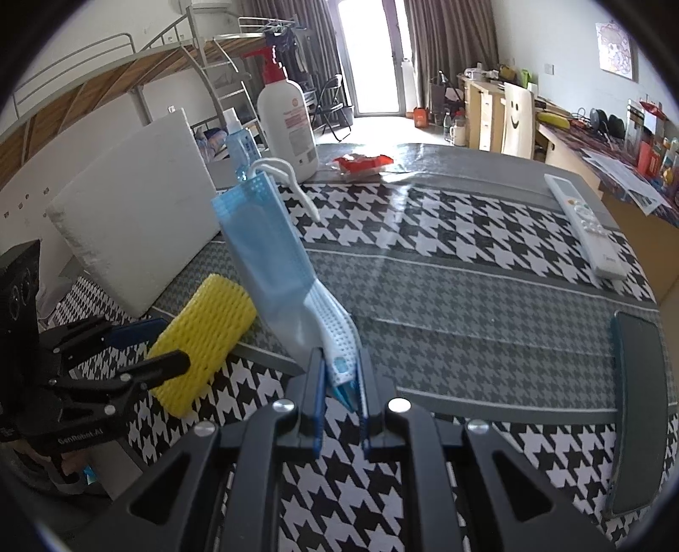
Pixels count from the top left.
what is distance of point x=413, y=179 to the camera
about 293 mm

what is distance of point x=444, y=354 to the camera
about 151 mm

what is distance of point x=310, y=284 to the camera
about 136 mm

